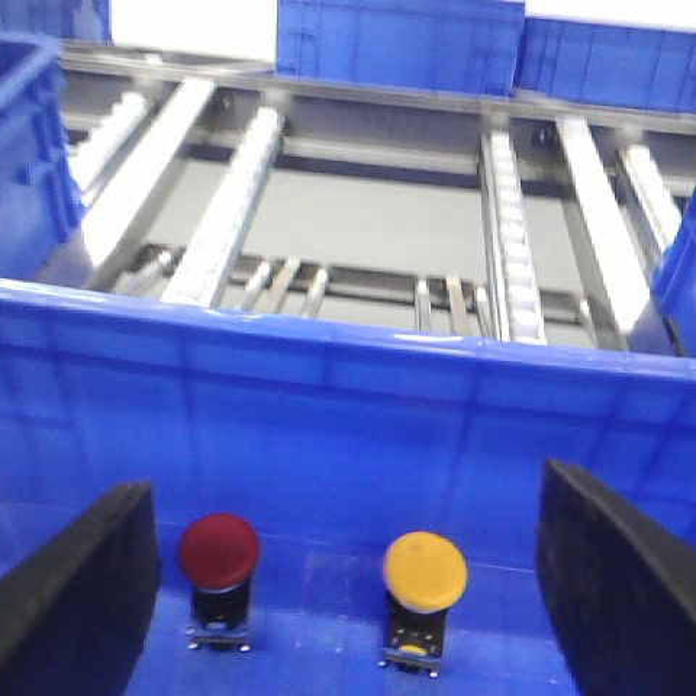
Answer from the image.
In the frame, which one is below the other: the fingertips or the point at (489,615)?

the point at (489,615)

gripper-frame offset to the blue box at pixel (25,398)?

6.5 inches to the left, 3.6 inches down, 9.4 inches forward

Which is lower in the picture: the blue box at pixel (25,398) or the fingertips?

the fingertips

